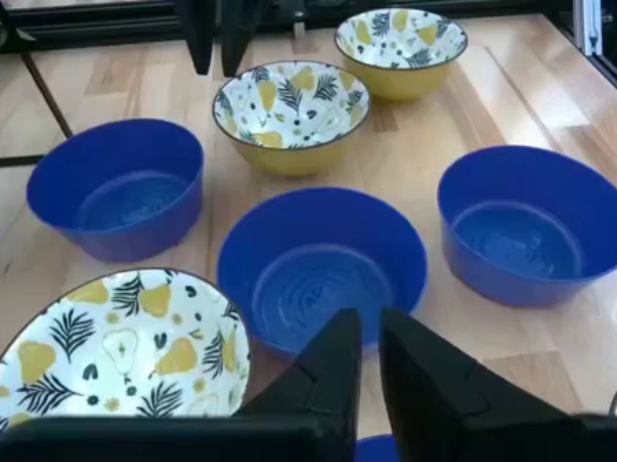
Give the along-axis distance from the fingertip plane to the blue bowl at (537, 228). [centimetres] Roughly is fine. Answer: That'd be 23 centimetres.
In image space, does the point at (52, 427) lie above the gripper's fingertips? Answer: No.
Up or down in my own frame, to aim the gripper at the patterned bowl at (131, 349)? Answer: Move the gripper down.
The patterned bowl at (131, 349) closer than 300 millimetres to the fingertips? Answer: yes
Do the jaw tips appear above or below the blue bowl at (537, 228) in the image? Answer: In the image, the jaw tips are below the blue bowl at (537, 228).
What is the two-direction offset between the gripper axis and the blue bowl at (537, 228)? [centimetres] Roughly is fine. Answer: Go 15 centimetres right and 4 centimetres down.
